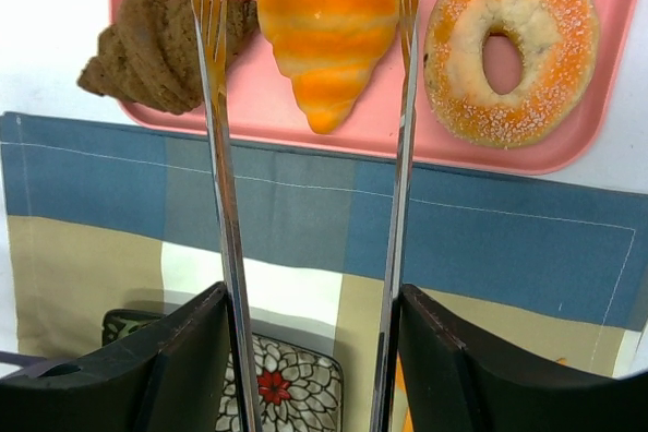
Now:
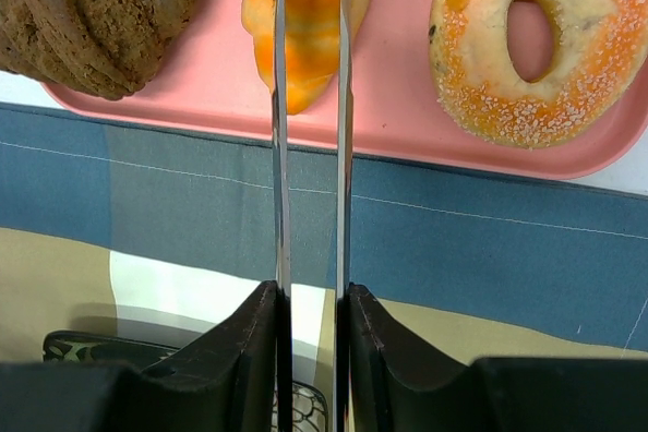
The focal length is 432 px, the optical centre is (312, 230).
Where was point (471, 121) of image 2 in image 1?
[458, 126]
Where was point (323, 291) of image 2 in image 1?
[340, 276]
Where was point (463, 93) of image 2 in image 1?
[450, 104]
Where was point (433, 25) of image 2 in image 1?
[426, 53]
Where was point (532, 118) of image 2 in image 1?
[504, 121]
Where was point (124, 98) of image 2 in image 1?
[184, 114]
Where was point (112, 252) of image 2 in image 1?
[164, 243]
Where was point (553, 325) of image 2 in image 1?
[539, 304]
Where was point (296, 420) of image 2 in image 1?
[315, 392]
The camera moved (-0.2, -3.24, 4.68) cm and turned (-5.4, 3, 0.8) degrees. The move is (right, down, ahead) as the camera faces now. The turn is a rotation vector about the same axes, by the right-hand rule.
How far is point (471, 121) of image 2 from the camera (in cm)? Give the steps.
In image 1: (458, 126)
Lens distortion: small
Without the rotation = (458, 126) rotated by (5.4, -3, -0.8) degrees = (435, 82)
Shift in y = 82 - 121 = -39 px
Pixels from centre = 82 - 230 = -148 px
Depth = (focal length · move down - pixels from centre · move ahead) / shift = (432 · (-3.24) - (-148) · 4.68) / (-39) = (-1399.68 - (-692.64)) / (-39) = -707.04 / (-39) = 18.1 cm
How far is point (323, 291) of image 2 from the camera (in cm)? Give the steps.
In image 1: (340, 276)
Lens distortion: small
Without the rotation = (340, 276) rotated by (5.4, -3, -0.8) degrees = (318, 235)
Shift in y = 235 - 291 = -56 px
Pixels from centre = 235 - 230 = 5 px
Depth = (focal length · move down - pixels from centre · move ahead) / shift = (432 · (-3.24) - 5 · 4.68) / (-56) = (-1399.68 - 23.4) / (-56) = -1423.08 / (-56) = 25.4 cm
